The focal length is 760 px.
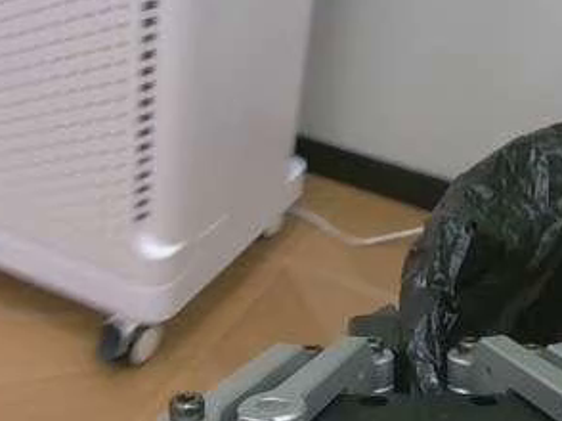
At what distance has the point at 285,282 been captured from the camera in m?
0.930

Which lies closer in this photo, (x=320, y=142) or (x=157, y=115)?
(x=157, y=115)

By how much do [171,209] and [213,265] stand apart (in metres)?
0.126

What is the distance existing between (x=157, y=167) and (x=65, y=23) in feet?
0.459

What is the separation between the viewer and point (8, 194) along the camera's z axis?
75.0 centimetres

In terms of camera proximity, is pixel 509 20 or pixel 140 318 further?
pixel 509 20

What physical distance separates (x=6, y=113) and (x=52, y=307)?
0.764 ft

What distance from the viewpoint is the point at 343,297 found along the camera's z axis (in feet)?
2.997

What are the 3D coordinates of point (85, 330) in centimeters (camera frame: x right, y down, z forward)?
(-19.9, 12.2, 81.8)

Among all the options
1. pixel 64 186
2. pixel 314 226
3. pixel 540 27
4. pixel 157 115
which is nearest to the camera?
pixel 157 115

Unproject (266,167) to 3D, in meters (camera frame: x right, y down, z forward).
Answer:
(-0.015, -0.049, 0.860)

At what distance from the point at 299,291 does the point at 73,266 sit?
0.911ft

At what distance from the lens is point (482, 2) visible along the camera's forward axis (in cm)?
95.1

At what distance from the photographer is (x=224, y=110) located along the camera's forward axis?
0.716 metres

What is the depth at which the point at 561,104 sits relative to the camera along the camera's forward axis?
95.8 centimetres

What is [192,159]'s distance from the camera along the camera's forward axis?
27.21 inches

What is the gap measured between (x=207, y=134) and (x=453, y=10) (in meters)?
0.448

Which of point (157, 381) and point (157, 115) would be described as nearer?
point (157, 115)

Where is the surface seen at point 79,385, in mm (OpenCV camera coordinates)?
(-187, 163, 751)

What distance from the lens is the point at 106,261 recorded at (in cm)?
72.9

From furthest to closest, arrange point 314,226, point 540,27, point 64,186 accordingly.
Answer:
point 314,226, point 540,27, point 64,186

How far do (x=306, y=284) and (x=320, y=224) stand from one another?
141mm

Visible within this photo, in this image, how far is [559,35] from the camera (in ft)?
3.029
